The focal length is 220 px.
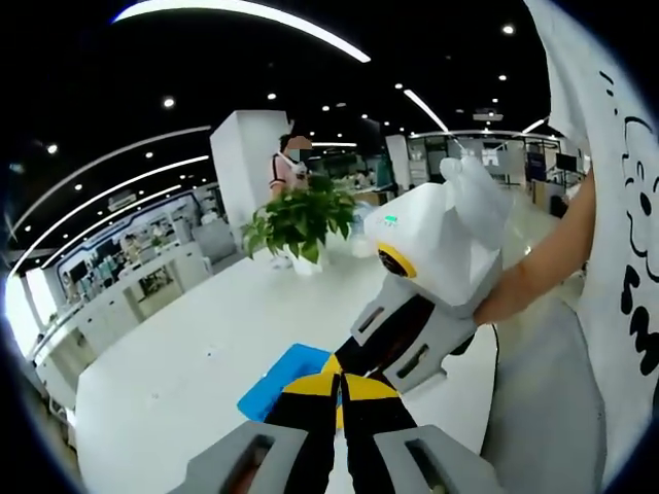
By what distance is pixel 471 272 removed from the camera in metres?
0.093

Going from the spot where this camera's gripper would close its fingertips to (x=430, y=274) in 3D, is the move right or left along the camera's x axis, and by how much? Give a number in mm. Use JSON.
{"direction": "right", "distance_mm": 38}

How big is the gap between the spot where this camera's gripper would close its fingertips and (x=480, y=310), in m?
0.092

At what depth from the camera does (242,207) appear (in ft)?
9.350

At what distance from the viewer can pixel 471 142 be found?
440.0 centimetres

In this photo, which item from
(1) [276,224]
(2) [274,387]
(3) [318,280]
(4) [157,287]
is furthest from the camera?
(4) [157,287]

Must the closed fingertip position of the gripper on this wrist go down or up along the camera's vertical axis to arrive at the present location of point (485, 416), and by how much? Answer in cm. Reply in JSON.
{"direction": "down", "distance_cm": 16.0}

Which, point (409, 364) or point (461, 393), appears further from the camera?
point (461, 393)

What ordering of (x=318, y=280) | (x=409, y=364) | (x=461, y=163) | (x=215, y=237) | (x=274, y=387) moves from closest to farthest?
(x=461, y=163) → (x=409, y=364) → (x=274, y=387) → (x=318, y=280) → (x=215, y=237)

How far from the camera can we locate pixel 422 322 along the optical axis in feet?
0.502

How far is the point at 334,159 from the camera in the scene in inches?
195.22

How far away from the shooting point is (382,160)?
5.700 feet

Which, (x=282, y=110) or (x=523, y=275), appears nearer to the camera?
(x=523, y=275)

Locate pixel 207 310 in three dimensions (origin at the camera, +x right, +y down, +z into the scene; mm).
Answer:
(-488, 156, 670)

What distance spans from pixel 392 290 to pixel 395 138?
635.5 centimetres

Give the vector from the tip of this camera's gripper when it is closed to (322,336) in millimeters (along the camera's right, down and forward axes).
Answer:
(-46, 95, 353)

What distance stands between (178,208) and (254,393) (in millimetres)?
5482

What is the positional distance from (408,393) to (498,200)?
0.403ft

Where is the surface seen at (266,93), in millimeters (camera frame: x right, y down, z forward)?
(-1055, -2432, 2162)

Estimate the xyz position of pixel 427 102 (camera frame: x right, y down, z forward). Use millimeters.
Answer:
(1719, -3301, 3156)

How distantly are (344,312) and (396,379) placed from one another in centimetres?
41.4

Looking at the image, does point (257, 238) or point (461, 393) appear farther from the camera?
point (257, 238)

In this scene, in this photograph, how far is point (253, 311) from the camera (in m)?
0.614

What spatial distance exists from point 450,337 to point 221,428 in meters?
0.398

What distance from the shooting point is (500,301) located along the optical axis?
0.127 metres

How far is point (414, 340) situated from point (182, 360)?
1.975ft

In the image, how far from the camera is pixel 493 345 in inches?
12.71
